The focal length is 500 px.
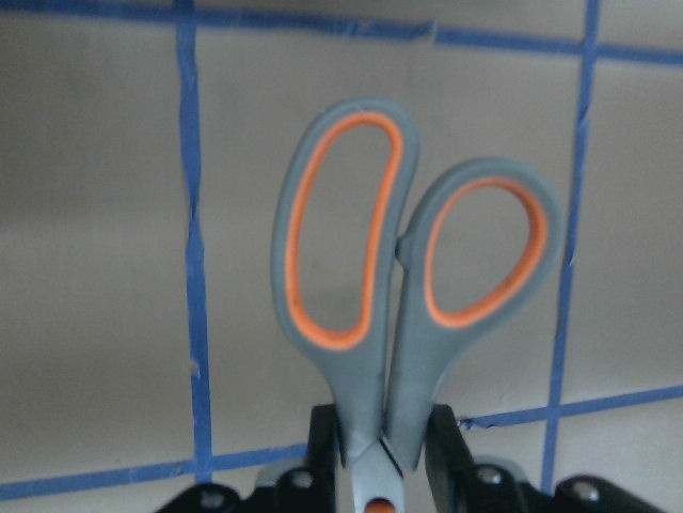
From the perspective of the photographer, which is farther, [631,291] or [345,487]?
[631,291]

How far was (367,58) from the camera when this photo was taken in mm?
270

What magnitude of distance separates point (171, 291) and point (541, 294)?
0.23 m

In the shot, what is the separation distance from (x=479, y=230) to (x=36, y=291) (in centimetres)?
24.7

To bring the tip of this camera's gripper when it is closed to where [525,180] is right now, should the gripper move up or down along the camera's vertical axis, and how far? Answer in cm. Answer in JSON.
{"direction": "up", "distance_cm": 8.3}

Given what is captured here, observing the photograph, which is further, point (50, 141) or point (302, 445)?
point (302, 445)

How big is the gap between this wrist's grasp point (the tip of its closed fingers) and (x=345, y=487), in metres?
0.14

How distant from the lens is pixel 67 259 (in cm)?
25.0

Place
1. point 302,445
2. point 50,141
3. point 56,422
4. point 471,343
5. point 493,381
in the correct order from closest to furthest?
1. point 471,343
2. point 50,141
3. point 56,422
4. point 302,445
5. point 493,381

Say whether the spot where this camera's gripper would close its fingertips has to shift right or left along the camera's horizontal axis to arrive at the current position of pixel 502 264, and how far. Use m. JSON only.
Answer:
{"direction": "right", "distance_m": 0.089}

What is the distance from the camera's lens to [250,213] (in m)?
0.27

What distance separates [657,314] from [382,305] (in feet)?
1.00

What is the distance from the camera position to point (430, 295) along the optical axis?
0.14 m

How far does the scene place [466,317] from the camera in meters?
0.14

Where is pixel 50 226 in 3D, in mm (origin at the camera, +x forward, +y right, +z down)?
(245, -145, -15)

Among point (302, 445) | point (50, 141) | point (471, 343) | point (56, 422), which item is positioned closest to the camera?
point (471, 343)

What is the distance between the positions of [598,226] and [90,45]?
1.030 feet

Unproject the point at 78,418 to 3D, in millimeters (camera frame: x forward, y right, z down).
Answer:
(265, -142, 86)

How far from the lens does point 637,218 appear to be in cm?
33.6

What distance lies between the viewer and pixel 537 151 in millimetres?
306

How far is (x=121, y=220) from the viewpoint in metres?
0.25

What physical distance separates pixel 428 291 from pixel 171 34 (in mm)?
193

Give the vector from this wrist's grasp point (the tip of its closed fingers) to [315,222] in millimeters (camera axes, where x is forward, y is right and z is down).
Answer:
(119, -28, -77)

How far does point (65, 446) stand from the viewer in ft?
0.87

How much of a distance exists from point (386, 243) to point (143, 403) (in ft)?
0.65

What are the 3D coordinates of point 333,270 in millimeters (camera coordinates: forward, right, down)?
(286, -6, 8)
